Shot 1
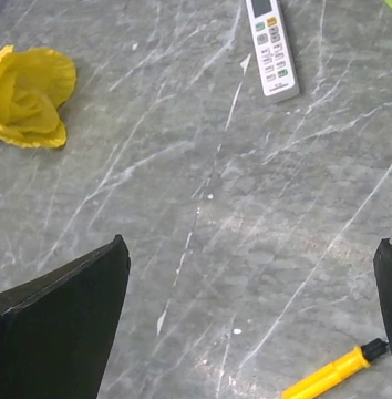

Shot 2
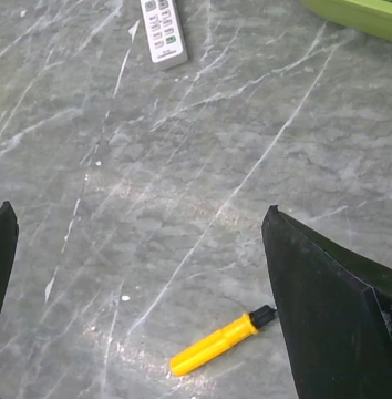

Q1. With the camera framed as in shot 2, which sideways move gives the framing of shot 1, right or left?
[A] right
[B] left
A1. B

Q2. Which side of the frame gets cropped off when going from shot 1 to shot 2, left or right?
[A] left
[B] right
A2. A

